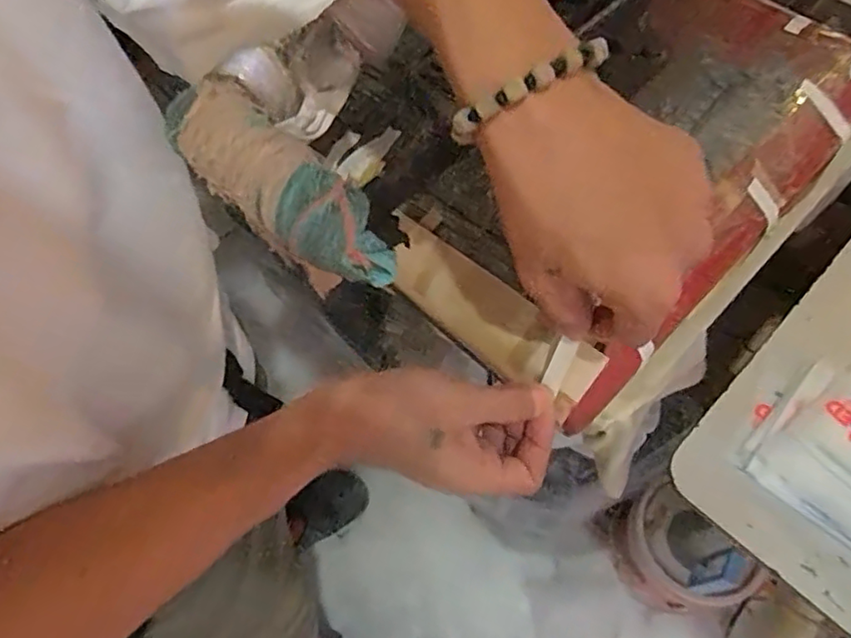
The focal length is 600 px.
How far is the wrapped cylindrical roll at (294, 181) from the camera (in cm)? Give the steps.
Opposite edges: (178, 98), (390, 284)
Physical size ≈ 14.4 cm
Size in the image = √((390 - 178)² + (284 - 98)²) = 282 px
Distance from the camera = focal length × physical size / size in the image = 600 × 14.4 / 282 = 30.6 cm
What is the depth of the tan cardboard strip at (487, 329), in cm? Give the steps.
Opposite edges: (395, 252), (586, 391)
Physical size ≈ 15.2 cm
Size in the image = √((586 - 395)² + (391 - 252)²) = 236 px
Distance from the camera = focal length × physical size / size in the image = 600 × 15.2 / 236 = 38.6 cm
